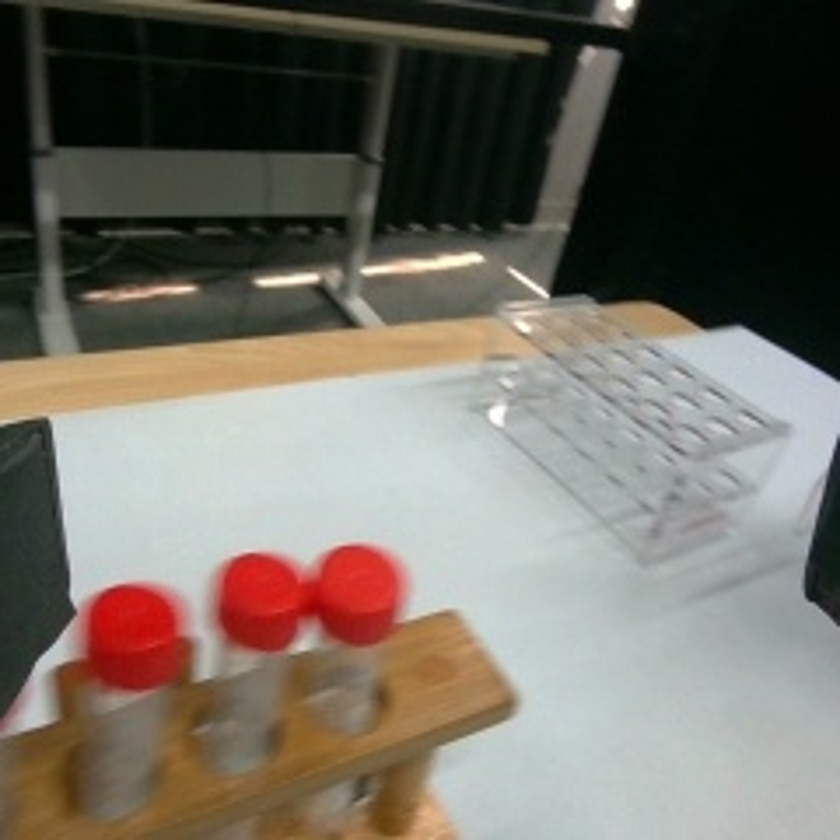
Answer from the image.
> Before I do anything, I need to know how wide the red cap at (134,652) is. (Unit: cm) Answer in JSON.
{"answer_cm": 1.6}
